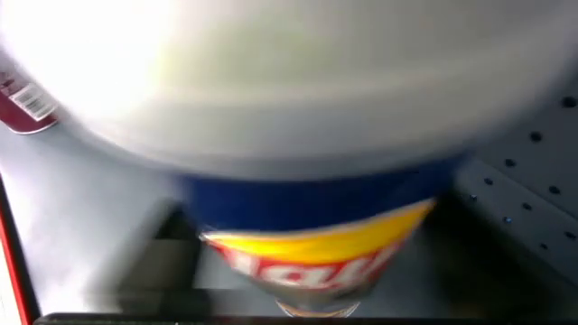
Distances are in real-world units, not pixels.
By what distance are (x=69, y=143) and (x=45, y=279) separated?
0.145 meters

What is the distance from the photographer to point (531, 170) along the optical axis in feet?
0.579

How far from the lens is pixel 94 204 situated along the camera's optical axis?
266mm

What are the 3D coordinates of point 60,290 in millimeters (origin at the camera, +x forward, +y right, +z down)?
(224, -171, 98)

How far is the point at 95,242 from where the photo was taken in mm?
245

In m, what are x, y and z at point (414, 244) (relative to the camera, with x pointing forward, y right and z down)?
(0.217, 0.094, 0.061)

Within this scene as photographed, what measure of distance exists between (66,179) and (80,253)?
0.085 meters

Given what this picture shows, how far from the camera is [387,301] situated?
0.647ft

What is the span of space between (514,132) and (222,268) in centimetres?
21.4

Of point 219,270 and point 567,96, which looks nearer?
point 567,96

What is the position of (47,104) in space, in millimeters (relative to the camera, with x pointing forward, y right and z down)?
(308, -250, -60)

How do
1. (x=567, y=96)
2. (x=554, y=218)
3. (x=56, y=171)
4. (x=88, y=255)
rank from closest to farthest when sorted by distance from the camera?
(x=567, y=96) → (x=554, y=218) → (x=88, y=255) → (x=56, y=171)

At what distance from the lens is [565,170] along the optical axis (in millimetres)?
162

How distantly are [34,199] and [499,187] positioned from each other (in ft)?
1.262

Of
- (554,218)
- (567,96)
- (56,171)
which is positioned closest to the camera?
(567,96)

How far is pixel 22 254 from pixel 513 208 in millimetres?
376

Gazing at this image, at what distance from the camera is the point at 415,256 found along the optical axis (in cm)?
21.1

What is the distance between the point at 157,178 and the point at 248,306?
0.481 ft

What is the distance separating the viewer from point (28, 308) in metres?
0.219

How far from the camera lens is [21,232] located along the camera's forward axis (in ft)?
0.831

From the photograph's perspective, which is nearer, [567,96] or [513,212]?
[567,96]

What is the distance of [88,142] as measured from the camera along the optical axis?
0.310 meters
